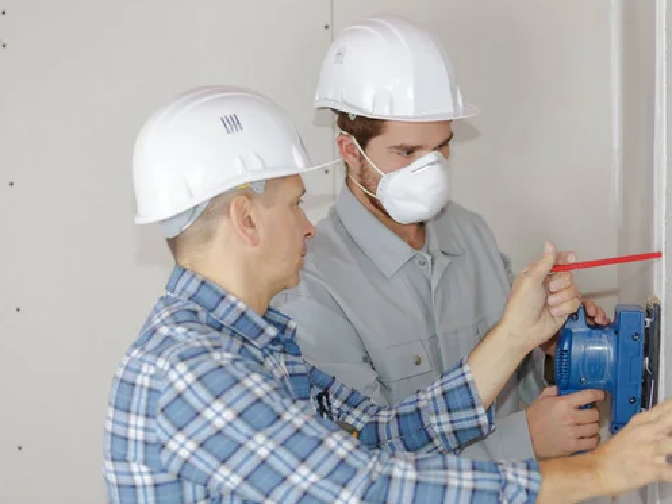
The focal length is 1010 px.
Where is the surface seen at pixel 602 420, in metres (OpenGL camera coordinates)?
(0.63, -0.40, -2.40)

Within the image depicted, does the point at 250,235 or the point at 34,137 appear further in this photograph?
the point at 34,137

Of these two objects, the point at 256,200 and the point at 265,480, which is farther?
the point at 256,200

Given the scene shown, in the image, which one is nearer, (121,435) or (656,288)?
(121,435)

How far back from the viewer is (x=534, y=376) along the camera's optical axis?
2231 mm

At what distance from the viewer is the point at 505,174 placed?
257 centimetres

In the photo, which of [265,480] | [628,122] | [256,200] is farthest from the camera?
[628,122]

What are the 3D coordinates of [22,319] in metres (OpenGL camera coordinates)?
(-0.87, -0.19, -2.85)

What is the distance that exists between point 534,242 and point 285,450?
4.85 feet

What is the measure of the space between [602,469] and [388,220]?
2.96 feet

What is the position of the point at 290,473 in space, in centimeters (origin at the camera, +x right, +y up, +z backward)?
(-6, -27, -125)

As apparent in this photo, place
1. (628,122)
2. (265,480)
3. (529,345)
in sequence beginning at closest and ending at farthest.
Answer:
(265,480) → (529,345) → (628,122)

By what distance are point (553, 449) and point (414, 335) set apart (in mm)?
354

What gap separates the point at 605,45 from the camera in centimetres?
249

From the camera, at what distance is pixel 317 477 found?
125 centimetres

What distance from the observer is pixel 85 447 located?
2859 millimetres

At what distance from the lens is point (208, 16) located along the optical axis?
266cm

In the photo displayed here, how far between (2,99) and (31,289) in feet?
1.74

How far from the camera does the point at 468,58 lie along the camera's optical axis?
2.55 meters

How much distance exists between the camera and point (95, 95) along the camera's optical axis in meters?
2.73

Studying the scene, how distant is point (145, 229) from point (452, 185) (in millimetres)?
842

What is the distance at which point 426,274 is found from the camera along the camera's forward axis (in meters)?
2.12

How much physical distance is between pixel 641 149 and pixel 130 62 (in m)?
1.36
